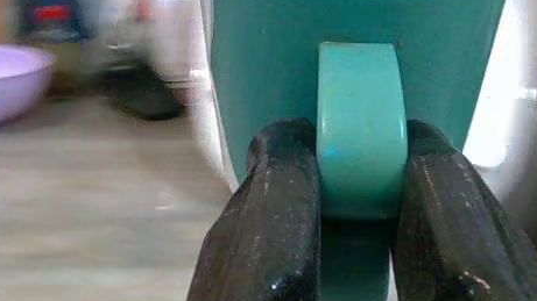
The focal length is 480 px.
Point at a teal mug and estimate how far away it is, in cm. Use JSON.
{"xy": [357, 13], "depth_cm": 8.9}
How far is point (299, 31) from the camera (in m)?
0.093
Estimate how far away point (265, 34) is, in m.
0.098
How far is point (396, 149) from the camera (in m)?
0.075
